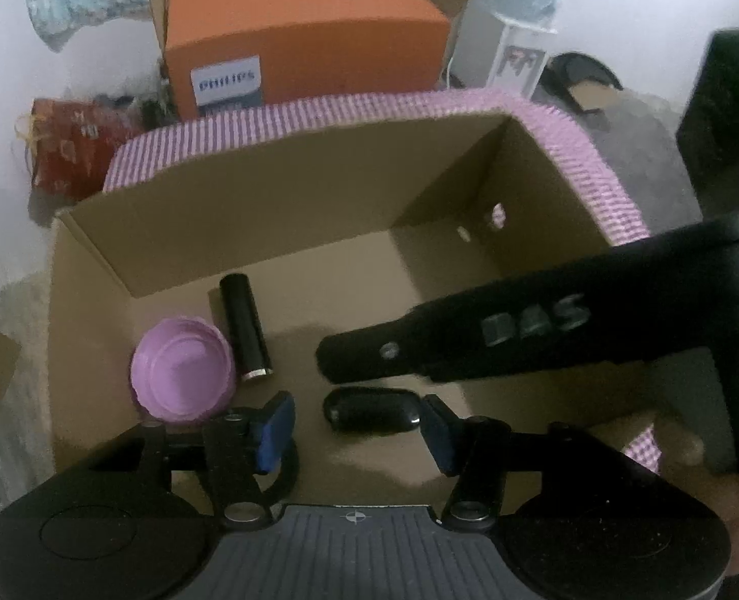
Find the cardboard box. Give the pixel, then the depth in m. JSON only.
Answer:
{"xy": [254, 221], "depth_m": 0.244}

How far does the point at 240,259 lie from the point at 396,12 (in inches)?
17.31

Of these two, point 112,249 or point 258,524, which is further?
point 112,249

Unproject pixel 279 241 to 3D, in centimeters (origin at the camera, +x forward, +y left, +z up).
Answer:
(27.1, 6.5, 4.3)

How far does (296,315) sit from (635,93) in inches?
93.35

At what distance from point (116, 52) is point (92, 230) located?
110.6 cm

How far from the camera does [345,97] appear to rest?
385mm

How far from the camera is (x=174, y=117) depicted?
922mm

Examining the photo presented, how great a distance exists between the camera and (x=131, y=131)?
743 millimetres

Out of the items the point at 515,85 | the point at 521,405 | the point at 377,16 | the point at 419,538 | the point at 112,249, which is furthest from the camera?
the point at 515,85

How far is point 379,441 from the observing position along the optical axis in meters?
0.230

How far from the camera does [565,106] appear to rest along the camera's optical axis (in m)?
1.295

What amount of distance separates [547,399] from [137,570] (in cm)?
26.5

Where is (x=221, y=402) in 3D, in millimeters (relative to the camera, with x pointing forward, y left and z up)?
(217, 90, -62)

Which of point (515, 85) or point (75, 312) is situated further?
point (515, 85)

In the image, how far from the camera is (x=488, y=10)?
36.83 inches

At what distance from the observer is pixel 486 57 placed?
1.059 metres

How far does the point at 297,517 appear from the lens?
2.37 inches
